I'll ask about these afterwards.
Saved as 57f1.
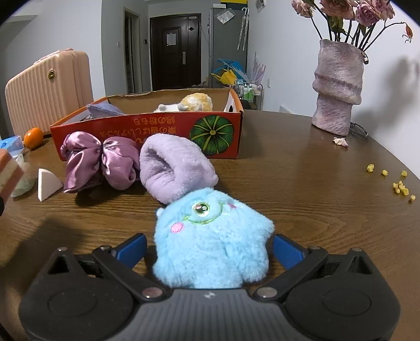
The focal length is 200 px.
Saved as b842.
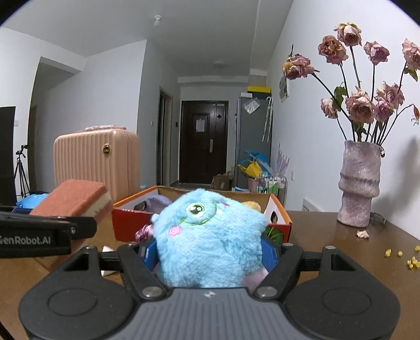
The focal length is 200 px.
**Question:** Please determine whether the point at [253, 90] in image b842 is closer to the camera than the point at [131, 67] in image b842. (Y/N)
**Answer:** N

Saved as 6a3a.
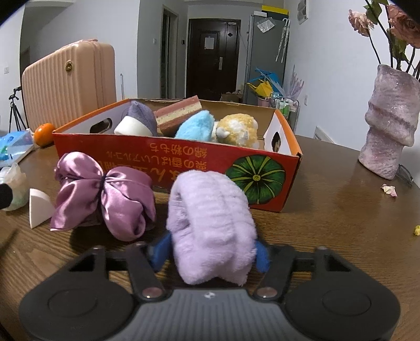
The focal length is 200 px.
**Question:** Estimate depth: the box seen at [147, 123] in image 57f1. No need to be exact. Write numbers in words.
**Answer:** twenty-five centimetres

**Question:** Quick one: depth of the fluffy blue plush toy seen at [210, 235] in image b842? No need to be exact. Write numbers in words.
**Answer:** twelve centimetres

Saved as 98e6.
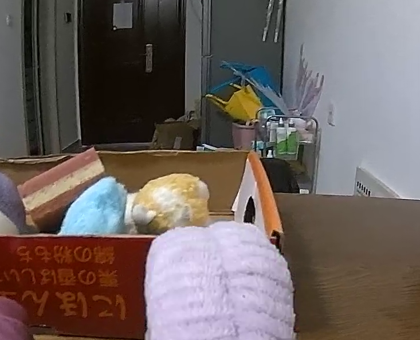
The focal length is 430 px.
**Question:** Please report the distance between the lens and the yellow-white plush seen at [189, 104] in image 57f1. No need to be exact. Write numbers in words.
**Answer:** twenty-nine centimetres

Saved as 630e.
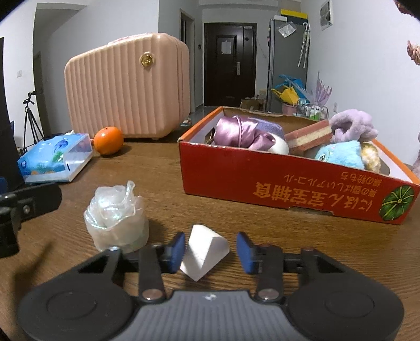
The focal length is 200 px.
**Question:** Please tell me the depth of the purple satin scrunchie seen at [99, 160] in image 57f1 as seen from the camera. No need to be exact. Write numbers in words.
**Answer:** twenty centimetres

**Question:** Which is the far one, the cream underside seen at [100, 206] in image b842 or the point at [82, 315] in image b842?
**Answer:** the cream underside seen at [100, 206] in image b842

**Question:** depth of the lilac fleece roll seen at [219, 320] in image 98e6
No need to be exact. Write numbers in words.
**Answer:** eleven centimetres

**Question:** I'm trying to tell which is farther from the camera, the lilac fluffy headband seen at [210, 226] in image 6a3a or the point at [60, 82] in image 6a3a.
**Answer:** the point at [60, 82] in image 6a3a

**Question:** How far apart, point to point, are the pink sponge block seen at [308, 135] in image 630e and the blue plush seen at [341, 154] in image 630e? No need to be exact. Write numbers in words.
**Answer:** six centimetres

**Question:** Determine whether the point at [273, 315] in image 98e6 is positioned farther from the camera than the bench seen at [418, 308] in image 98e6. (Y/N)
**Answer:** N

